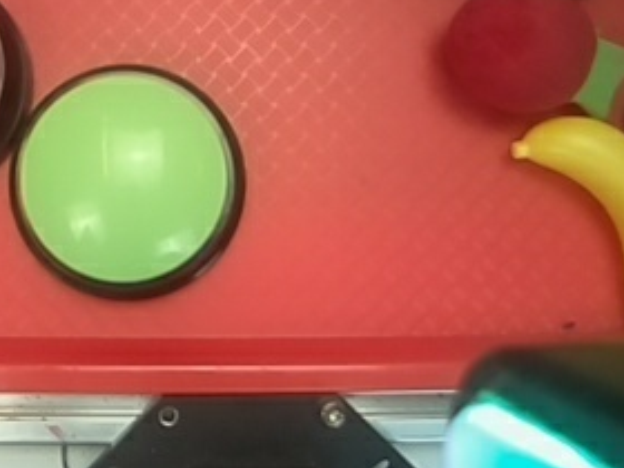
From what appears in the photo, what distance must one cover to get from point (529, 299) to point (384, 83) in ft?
0.33

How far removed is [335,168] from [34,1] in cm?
13.4

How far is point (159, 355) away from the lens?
270 mm

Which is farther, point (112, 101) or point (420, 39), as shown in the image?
point (420, 39)

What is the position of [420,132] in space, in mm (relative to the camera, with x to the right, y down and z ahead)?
(42, -39, 295)

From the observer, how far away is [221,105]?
0.28 m

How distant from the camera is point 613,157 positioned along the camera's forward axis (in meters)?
0.29

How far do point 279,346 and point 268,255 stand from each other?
1.37 inches

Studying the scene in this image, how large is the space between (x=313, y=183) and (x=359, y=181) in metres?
0.02

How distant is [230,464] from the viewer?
0.26 meters

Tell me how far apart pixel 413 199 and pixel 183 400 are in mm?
116

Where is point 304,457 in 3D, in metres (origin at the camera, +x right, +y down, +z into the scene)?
(-0.002, 0.080, 0.268)

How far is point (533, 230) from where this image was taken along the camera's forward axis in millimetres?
304

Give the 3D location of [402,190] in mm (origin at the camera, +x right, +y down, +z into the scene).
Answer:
(35, -17, 294)

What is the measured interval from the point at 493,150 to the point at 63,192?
0.549 ft

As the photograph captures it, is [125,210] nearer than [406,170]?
Yes

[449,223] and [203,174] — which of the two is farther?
[449,223]

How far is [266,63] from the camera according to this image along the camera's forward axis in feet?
0.93

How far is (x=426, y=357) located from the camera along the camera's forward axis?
0.29 m

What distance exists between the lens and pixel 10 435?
0.26 metres

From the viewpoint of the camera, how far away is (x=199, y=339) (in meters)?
0.28
